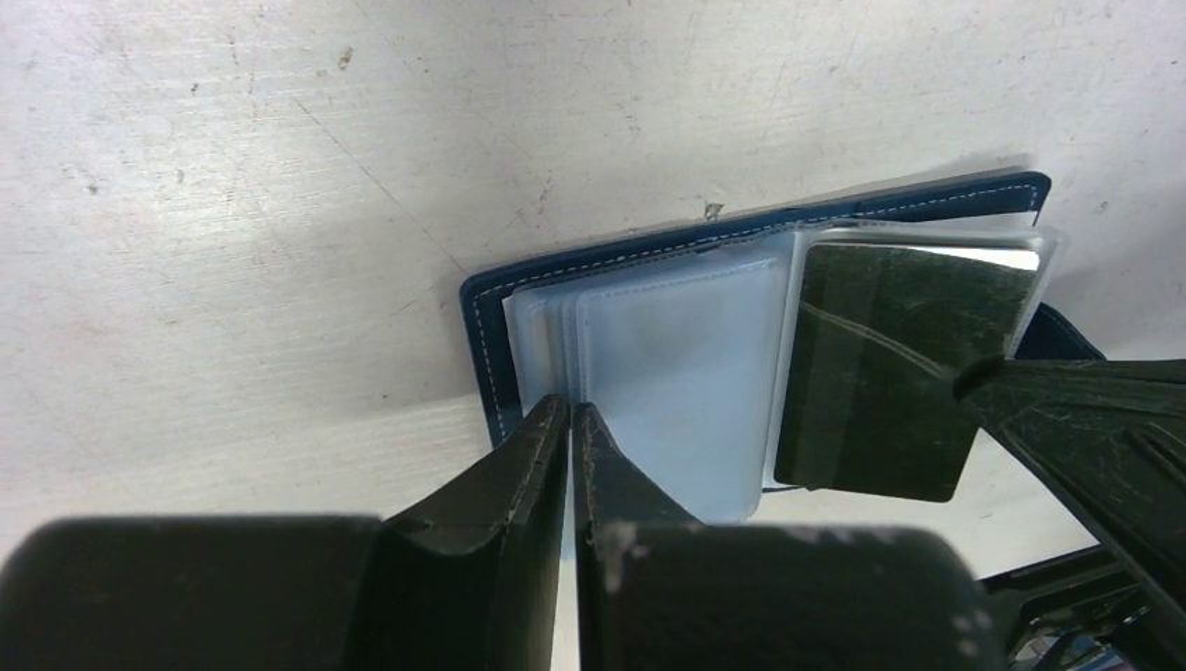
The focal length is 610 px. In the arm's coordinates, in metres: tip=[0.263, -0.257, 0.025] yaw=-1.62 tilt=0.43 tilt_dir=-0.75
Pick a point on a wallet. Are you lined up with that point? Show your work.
Wallet: pixel (648, 325)
Spot straight below the gripper: (554, 375)
Offset right in the image ≈ 0.020 m
Offset up in the image ≈ 0.020 m
Image right, in the arm's axes = (cos(yaw), sin(yaw)) = (cos(-1.62), sin(-1.62)) = (-0.049, -0.999)
Image up, in the arm's axes = (-sin(yaw), cos(yaw)) = (0.999, -0.049)
Move = offset right · image right + offset up · image up = 0.020 · (-0.049, -0.999) + 0.020 · (0.999, -0.049) = (0.019, -0.021) m
Goal = tip + move = (0.263, -0.257) + (0.019, -0.021) = (0.282, -0.278) m
Length of the move = √(0.019² + (-0.021)²) = 0.028 m
Lined up (within 0.02 m)? 0.028 ≥ 0.02, so no
